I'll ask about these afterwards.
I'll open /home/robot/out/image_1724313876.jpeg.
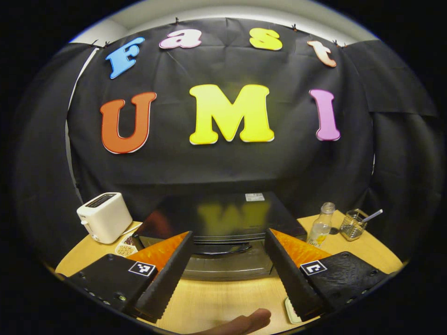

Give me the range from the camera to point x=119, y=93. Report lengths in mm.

491 millimeters

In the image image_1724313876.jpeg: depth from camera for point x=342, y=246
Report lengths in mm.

290 millimeters

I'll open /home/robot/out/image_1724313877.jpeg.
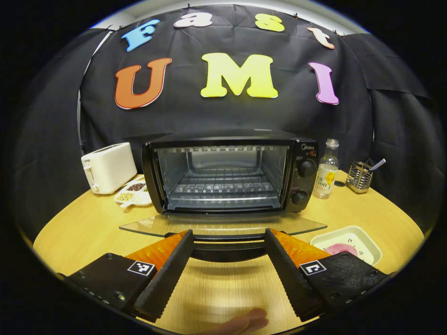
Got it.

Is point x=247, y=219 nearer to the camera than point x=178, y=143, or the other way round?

Point x=178, y=143

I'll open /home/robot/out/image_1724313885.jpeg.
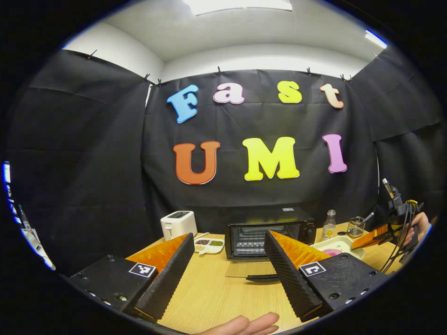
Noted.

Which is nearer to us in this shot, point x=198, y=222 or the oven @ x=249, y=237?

The oven @ x=249, y=237

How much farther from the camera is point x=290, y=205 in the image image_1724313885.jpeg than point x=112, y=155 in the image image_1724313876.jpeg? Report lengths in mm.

254 millimeters

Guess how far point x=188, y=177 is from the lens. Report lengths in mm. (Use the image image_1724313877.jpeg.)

425 millimeters

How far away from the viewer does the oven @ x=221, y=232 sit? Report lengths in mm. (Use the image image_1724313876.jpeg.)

227 millimeters

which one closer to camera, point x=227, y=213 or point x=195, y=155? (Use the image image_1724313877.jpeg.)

Point x=227, y=213

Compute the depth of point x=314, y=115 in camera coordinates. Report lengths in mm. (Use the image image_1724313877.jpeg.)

560 millimeters

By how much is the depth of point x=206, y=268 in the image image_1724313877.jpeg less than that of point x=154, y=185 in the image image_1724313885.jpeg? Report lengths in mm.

734 millimeters

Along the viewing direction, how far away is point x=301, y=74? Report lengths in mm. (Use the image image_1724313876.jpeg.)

498 millimeters

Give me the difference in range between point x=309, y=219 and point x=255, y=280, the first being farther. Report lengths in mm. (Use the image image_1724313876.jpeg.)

253 millimeters

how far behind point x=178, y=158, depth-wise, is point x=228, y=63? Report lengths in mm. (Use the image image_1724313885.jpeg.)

230 millimeters

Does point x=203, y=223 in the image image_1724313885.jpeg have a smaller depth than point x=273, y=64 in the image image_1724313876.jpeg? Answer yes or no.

No

